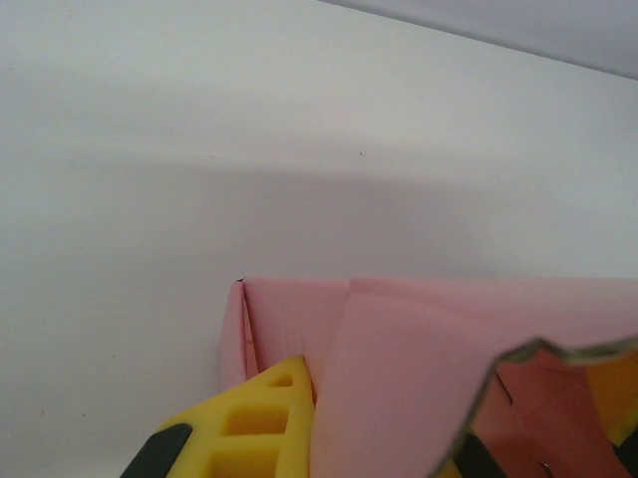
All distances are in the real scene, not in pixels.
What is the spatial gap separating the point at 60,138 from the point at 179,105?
67 millimetres

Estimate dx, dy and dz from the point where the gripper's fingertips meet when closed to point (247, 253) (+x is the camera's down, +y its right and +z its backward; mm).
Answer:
(-27, -37, -109)

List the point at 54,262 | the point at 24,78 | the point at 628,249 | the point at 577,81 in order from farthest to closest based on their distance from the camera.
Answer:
the point at 577,81, the point at 628,249, the point at 24,78, the point at 54,262

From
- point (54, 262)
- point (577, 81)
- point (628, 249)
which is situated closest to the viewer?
point (54, 262)

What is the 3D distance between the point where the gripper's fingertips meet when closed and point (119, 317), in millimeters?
113

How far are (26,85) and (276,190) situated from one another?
14.0 centimetres

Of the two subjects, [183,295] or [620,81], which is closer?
[183,295]

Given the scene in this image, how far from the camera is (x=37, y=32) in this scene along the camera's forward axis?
21.9 cm

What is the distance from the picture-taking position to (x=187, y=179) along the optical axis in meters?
0.210

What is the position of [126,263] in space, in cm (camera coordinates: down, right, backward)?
(1.1, -8.7, -17.8)

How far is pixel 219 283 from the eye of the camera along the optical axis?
0.189m

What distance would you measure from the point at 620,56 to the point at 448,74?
35.1 cm

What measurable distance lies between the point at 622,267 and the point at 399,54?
10.17 inches

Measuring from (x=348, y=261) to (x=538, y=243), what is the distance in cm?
16.5

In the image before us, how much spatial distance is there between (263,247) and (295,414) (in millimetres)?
144

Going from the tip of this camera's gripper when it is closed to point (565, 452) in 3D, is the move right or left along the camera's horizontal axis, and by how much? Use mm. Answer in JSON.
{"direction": "right", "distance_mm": 103}

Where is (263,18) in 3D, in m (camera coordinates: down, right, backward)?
(-0.170, -0.040, -0.299)

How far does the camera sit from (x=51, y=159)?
188mm

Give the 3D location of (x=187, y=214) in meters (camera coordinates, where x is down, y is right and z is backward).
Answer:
(-0.013, -0.066, -0.200)

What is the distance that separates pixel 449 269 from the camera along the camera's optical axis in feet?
0.810

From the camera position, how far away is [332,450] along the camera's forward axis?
0.057m

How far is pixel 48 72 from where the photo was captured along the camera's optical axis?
210mm

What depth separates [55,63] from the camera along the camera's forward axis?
0.214m

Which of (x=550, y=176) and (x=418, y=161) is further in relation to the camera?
(x=550, y=176)

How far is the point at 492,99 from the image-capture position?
366 mm

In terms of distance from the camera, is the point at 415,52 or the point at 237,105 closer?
the point at 237,105

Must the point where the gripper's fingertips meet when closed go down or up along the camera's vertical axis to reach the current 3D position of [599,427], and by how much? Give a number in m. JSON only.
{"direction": "down", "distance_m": 0.040}
